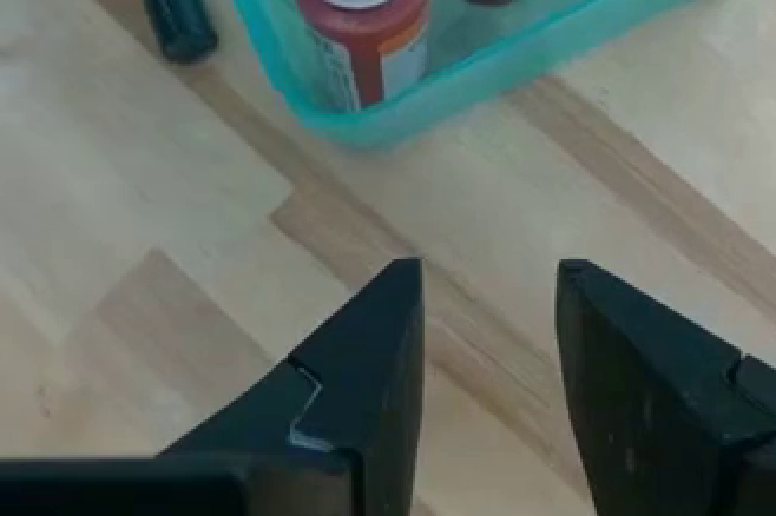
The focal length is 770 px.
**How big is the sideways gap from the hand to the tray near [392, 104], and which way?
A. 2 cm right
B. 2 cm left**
B. 2 cm left

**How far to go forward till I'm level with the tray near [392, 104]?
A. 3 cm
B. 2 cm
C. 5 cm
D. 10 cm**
D. 10 cm

